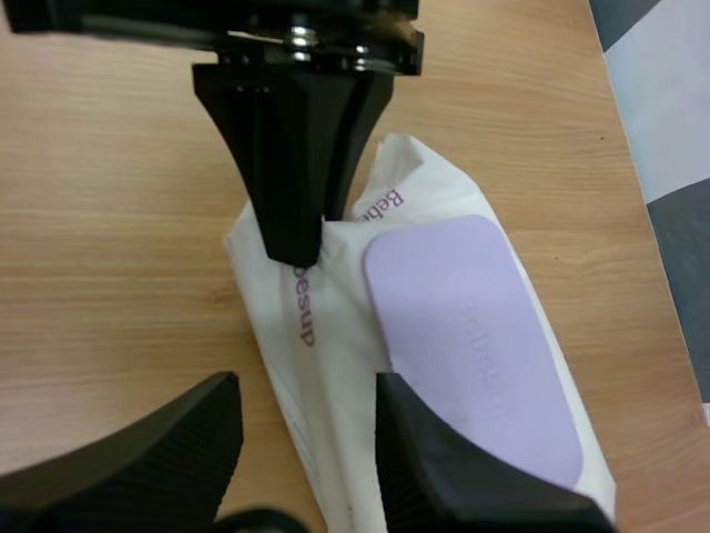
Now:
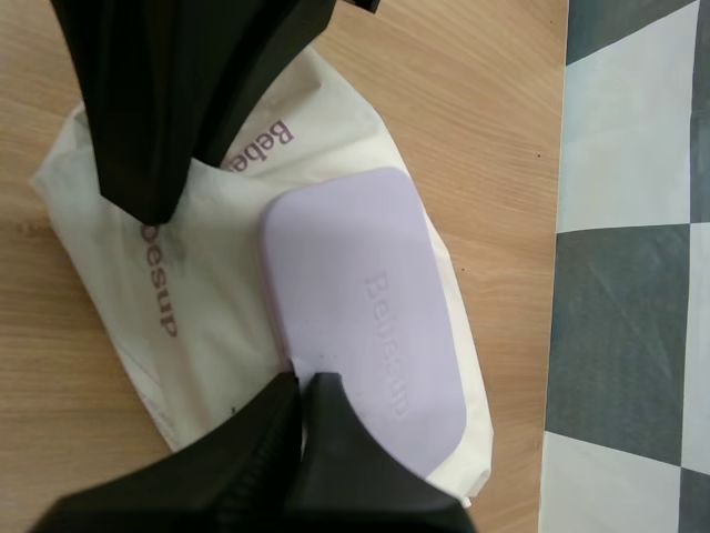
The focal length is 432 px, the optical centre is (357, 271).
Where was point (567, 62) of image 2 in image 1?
[604, 49]
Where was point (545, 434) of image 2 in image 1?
[705, 407]
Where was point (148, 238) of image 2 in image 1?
[298, 274]
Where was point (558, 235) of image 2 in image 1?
[648, 206]
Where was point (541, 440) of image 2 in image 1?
[703, 413]
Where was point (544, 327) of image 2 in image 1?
[663, 296]
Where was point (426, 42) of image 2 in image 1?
[464, 80]
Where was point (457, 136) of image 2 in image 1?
[515, 145]
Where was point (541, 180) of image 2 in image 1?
[612, 159]
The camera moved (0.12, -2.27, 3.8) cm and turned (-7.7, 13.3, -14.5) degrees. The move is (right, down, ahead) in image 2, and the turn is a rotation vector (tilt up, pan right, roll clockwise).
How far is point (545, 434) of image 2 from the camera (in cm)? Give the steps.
Match in image 1: (705, 407)
Lens distortion: small
Corrected for the turn = (705, 407) rotated by (7.7, -13.3, 14.5) degrees = (526, 390)
Shift in y = 390 − 434 = -44 px
Pixels from centre = 390 − 271 = 119 px
Depth = (focal length × move down − pixels from centre × move ahead) ÷ shift = (432 × (-2.27) − 119 × 3.8) ÷ (-44) = (-980.64 − 452.2) ÷ (-44) = -1432.84 ÷ (-44) = 32.6 cm
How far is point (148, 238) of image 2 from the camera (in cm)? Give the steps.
Match in image 1: (298, 274)
Lens distortion: small
Corrected for the turn = (298, 274) rotated by (7.7, -13.3, 14.5) degrees = (199, 185)
Shift in y = 185 − 238 = -53 px
Pixels from centre = 185 − 271 = -86 px
Depth = (focal length × move down − pixels from centre × move ahead) ÷ shift = (432 × (-2.27) − (-86) × 3.8) ÷ (-53) = (-980.64 − (-326.8)) ÷ (-53) = -653.84 ÷ (-53) = 12.3 cm
